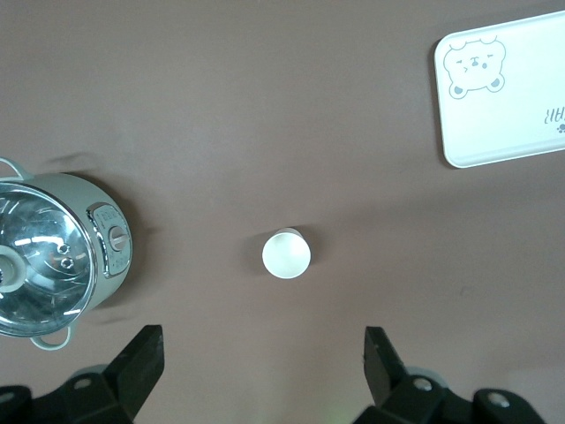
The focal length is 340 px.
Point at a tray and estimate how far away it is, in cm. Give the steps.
Pixel: (499, 72)
Opposite edges: (498, 24), (512, 158)
Apparent size = √((512 - 498)² + (158 - 24)²) = 135 px
Actual size ≈ 22.0 cm
Depth = focal length · actual size / apparent size = 340 · 22.0 / 135 = 55.4 cm
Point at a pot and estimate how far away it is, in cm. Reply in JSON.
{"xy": [65, 236], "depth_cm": 53.3}
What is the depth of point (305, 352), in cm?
67.1
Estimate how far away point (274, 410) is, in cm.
69.6
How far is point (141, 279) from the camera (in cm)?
65.1
